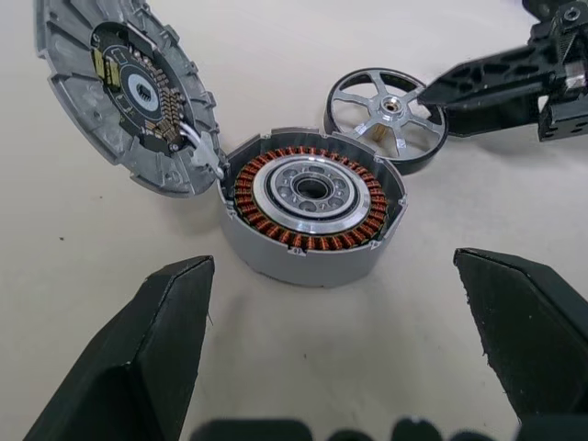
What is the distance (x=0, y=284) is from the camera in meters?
0.141

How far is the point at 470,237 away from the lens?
19.1 centimetres

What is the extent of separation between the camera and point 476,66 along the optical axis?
213 mm

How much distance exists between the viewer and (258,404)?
123 millimetres

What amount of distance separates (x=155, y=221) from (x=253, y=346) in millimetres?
78

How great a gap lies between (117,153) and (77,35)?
3.8cm

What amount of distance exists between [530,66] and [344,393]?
0.199 meters

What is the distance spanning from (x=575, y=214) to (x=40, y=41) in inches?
10.57

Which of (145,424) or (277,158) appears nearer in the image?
(145,424)

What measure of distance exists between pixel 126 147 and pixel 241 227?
52 millimetres

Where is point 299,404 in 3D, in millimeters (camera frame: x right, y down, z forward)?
(2, 63, 125)

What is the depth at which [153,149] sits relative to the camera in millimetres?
130

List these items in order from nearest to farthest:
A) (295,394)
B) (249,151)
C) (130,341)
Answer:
(130,341)
(295,394)
(249,151)

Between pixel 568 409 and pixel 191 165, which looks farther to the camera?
pixel 191 165

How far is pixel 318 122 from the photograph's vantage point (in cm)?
24.4

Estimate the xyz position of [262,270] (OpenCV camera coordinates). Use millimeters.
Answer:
(-14, 21, 157)

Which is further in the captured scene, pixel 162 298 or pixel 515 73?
pixel 515 73

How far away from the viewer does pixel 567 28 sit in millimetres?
183

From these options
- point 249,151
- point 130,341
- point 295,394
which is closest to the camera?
point 130,341

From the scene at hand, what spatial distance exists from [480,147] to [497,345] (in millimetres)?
200

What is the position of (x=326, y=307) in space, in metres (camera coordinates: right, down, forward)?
(0.013, 0.036, 0.153)

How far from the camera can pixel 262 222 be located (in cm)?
15.3

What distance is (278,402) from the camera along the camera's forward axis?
4.90 inches
